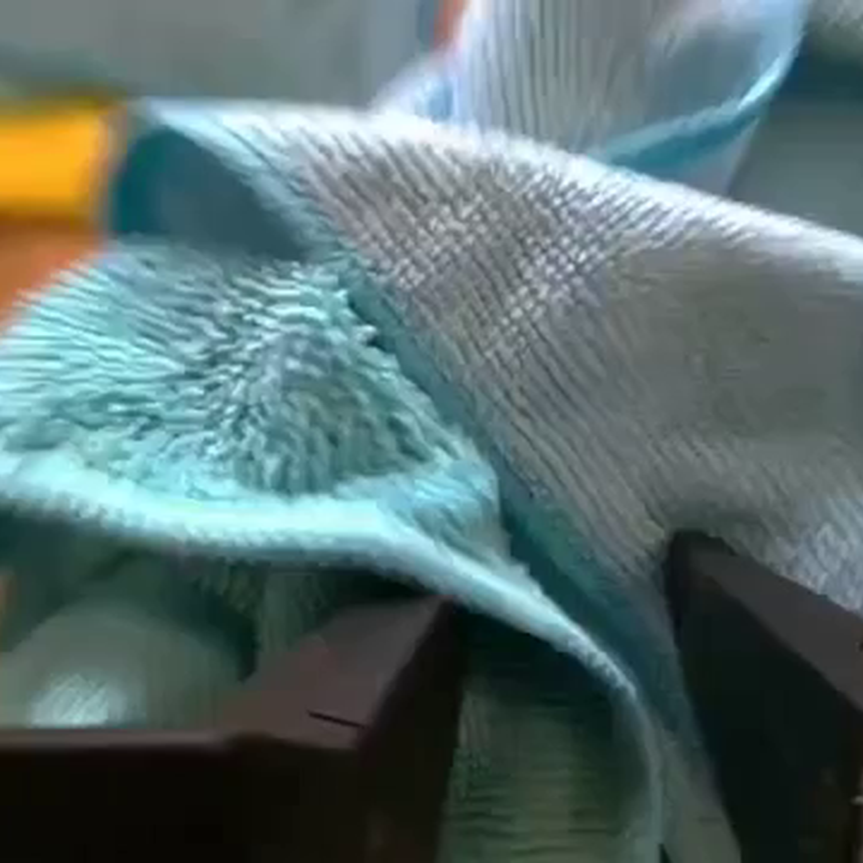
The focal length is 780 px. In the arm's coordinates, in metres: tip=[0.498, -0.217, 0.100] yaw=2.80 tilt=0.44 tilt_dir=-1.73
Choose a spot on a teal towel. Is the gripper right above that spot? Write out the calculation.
Teal towel: at (552, 564)
Spot straight below the gripper: (581, 566)
Gap right in the picture ≈ -0.004 m
Gap up in the picture ≈ 0.002 m
Picture right, in the arm's axes = (cos(yaw), sin(yaw)) = (cos(2.80), sin(2.80)) = (-0.942, 0.335)
Picture up, in the arm's axes = (-sin(yaw), cos(yaw)) = (-0.335, -0.942)
Move = gap right · picture right + gap up · picture up = -0.004 · (-0.942, 0.335) + 0.002 · (-0.335, -0.942) = (0.003, -0.003) m
Goal = tip + move = (0.498, -0.217) + (0.003, -0.003) = (0.501, -0.220) m
Distance to move = √(0.003² + (-0.003)²) = 0.004 m
Lined up (within 0.02 m)? 0.004 < 0.02, so yes
